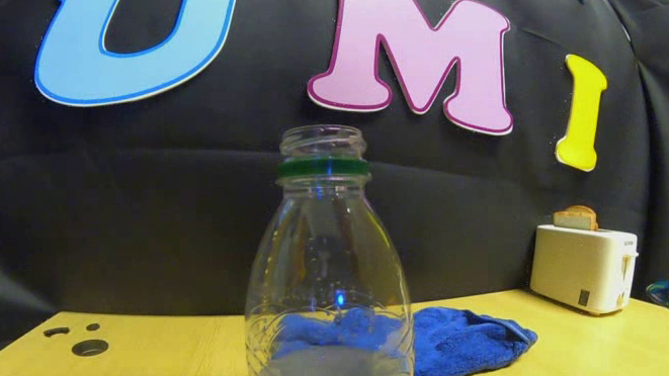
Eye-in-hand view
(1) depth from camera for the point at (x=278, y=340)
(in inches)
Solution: 3.2 in
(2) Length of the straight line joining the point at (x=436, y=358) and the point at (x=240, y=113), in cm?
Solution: 38.9 cm
